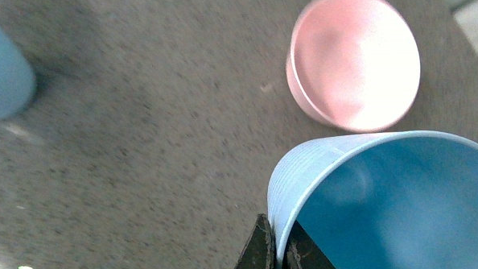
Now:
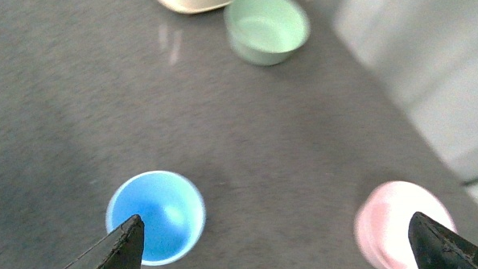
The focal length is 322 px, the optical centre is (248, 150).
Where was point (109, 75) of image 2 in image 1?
out of view
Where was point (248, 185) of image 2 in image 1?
[127, 10]
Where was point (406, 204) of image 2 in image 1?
[362, 31]
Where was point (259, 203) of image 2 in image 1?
[145, 35]
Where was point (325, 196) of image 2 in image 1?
[246, 25]
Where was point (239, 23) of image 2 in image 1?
out of view
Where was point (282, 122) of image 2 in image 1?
out of view
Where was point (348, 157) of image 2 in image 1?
out of view
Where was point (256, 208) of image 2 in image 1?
[140, 43]
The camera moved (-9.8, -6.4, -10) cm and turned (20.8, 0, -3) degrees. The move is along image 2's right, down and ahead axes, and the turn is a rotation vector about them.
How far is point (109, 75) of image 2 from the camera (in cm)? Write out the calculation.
Match in image 1: out of view, so can't triangulate
Depth by eye ≈ 41.0 cm
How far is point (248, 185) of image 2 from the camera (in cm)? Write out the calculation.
Match in image 1: (127, 10)
Lens distortion: small
Corrected for the turn = (127, 10) rotated by (-20.8, 0, 3) degrees = (141, 129)
Parallax in x = 141 - 248 = -107 px
Pixels from centre = 141 - 248 = -107 px
Depth = (focal length × move right - pixels from centre × move ahead) / parallax = (322 × (-9.8) - (-107) × (-10)) / (-107) = (-3155.6 - 1070) / (-107) = -4225.6 / (-107) = 39.5 cm
